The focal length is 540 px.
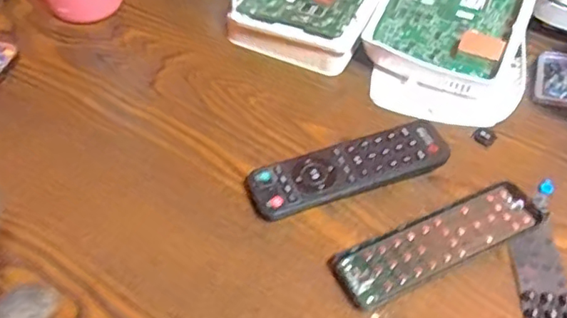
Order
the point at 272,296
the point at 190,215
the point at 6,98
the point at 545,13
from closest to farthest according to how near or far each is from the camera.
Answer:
the point at 272,296 < the point at 190,215 < the point at 6,98 < the point at 545,13

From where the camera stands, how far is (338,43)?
0.485m

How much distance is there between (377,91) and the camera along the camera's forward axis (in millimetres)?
489

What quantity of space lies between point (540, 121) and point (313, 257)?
24.3 cm

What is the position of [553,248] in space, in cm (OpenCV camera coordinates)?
(19.5, 6.5, 39.2)

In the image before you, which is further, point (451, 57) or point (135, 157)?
point (451, 57)

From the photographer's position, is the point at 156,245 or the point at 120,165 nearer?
the point at 156,245

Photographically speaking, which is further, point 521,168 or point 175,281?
point 521,168

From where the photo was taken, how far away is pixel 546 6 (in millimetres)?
527

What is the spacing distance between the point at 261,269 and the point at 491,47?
28.5 cm

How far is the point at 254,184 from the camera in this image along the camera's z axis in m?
0.404

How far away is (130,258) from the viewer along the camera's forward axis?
38.4 cm

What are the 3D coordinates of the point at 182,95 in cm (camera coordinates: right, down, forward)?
(-8.9, -5.6, 48.2)

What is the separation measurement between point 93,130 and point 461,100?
12.39 inches

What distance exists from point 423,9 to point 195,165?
264 mm

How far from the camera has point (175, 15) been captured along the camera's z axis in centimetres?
55.8

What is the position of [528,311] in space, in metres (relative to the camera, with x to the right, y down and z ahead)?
(0.164, 0.103, 0.363)

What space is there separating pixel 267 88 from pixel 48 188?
0.200 m

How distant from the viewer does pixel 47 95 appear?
1.547ft

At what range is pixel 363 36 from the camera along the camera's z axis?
50.6cm

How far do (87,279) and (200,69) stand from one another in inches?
8.58

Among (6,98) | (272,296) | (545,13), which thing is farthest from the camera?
(545,13)

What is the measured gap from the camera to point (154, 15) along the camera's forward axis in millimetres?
556
